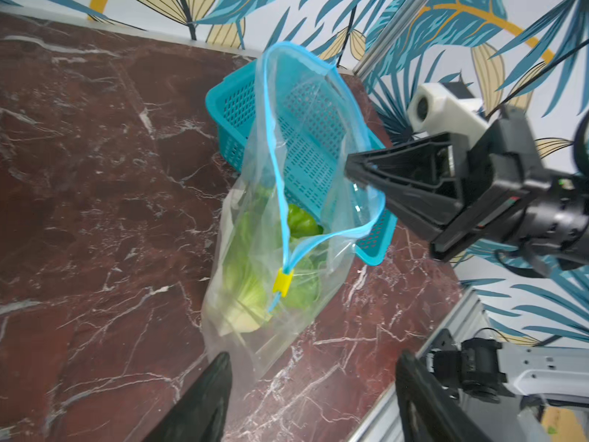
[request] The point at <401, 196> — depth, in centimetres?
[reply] 16.4 centimetres.
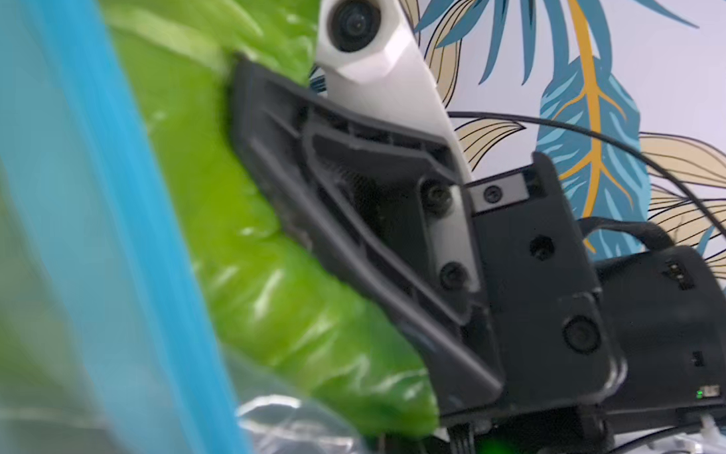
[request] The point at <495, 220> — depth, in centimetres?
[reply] 12.6 centimetres.
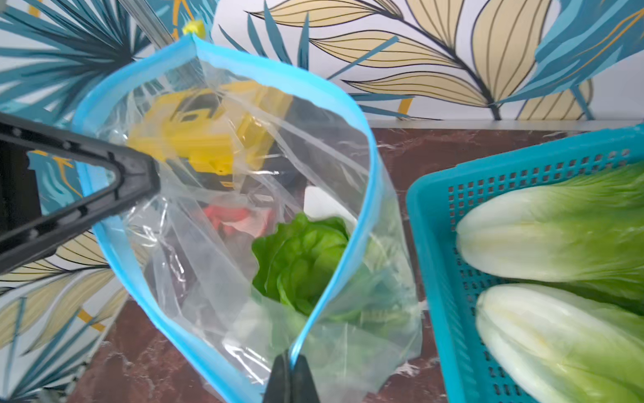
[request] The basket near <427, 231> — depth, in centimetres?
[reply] 34.8 centimetres.
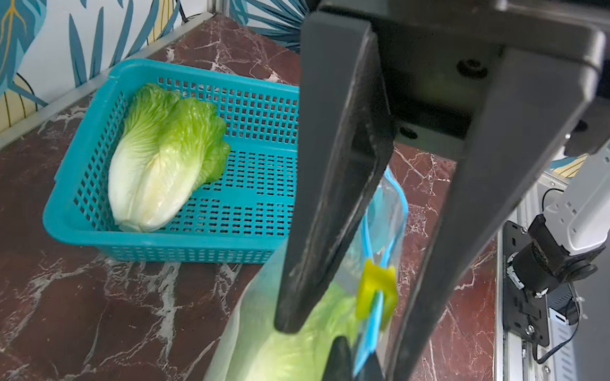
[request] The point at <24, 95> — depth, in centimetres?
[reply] 55.4 centimetres.
